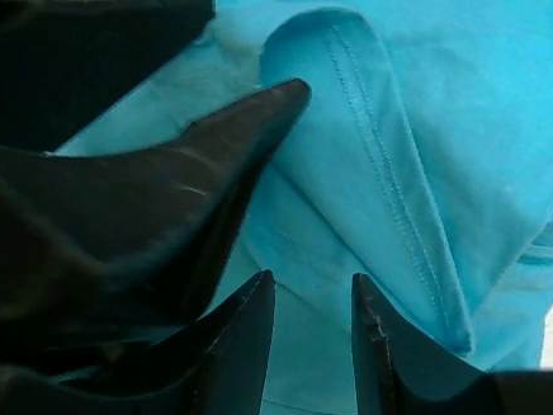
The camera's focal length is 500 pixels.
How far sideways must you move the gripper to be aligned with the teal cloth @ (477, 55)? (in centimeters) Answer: right: 5.4
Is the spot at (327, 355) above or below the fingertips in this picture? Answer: below
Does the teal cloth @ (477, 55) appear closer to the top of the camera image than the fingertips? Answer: yes
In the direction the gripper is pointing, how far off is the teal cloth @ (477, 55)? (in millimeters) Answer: 69
